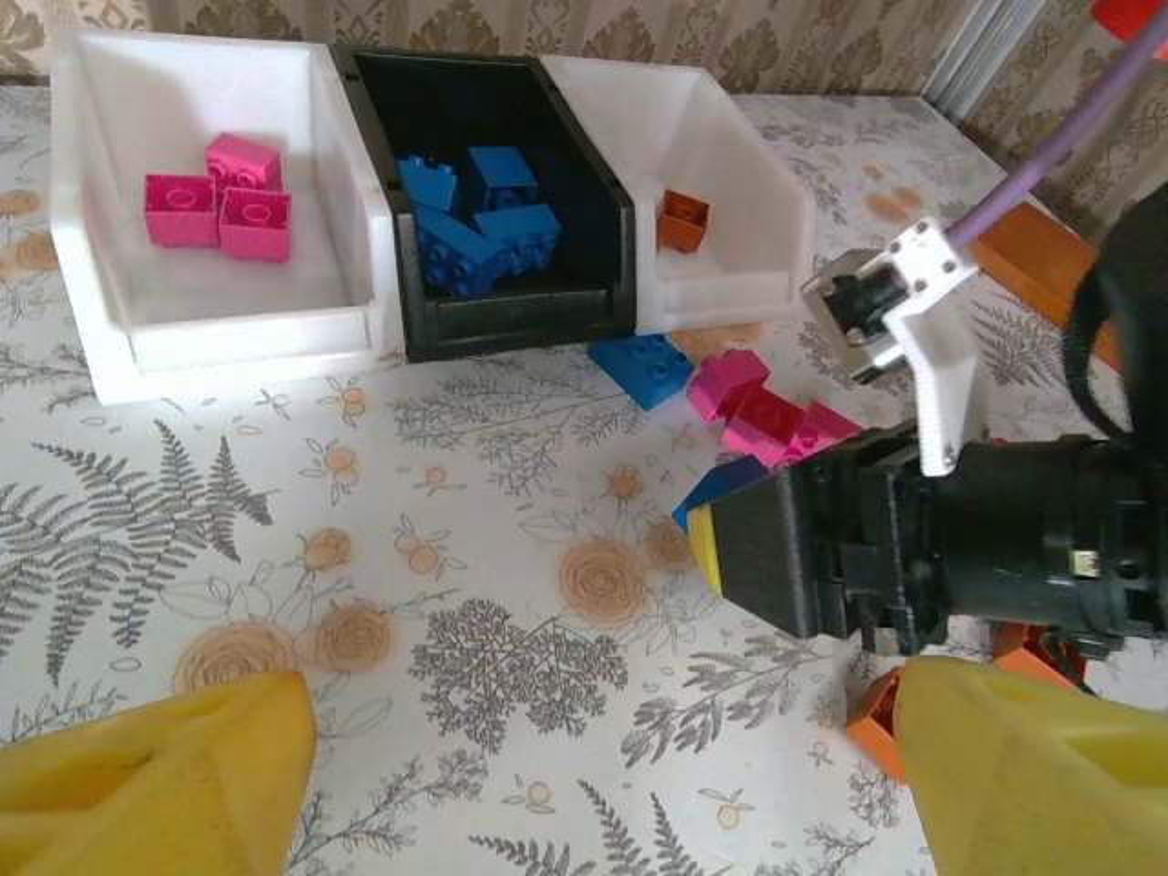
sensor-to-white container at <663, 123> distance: 48.3cm
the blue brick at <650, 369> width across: 4.0cm
